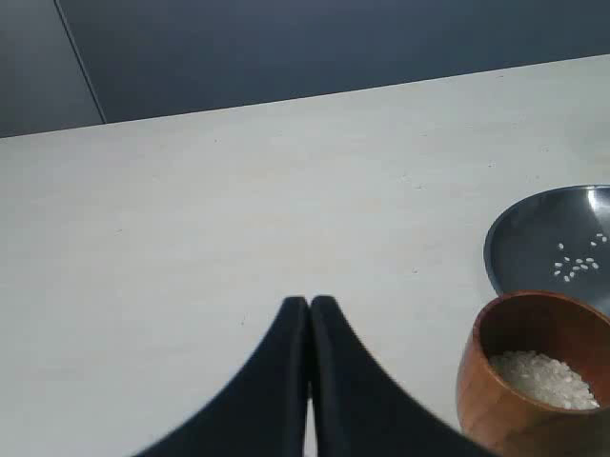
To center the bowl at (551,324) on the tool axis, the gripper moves 12.6 centimetres right and 7.1 centimetres down.
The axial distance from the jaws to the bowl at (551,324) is 10.7 centimetres.
